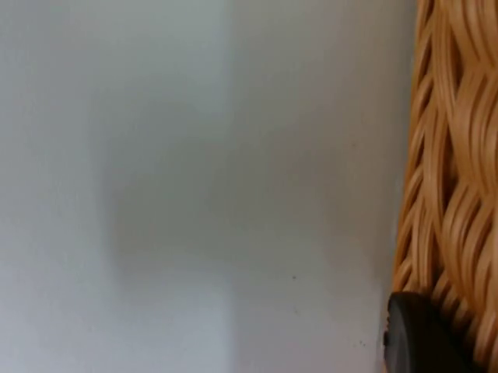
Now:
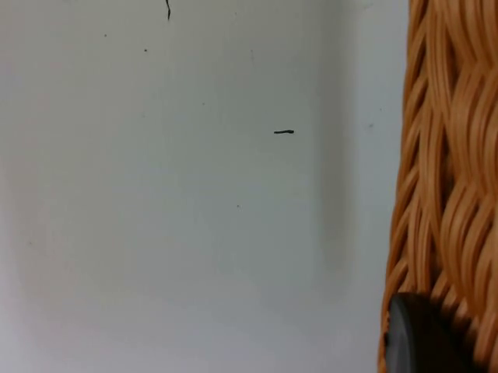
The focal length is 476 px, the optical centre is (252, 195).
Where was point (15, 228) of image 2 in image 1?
out of view
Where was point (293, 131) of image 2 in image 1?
out of view
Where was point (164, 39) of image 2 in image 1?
out of view
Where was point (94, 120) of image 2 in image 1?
out of view
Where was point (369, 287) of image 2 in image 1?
out of view
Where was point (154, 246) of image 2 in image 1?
out of view
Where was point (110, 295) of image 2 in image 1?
out of view
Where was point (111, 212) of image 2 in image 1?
out of view
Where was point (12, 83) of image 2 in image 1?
out of view
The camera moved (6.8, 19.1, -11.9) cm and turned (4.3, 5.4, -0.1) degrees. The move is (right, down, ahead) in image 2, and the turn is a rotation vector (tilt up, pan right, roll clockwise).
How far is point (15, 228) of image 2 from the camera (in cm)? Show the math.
Same point in image 1: out of view, so can't triangulate
Depth ~ 25.6 cm
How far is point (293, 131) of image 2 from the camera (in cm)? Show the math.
Same point in image 1: out of view, so can't triangulate
Depth ~ 31.5 cm
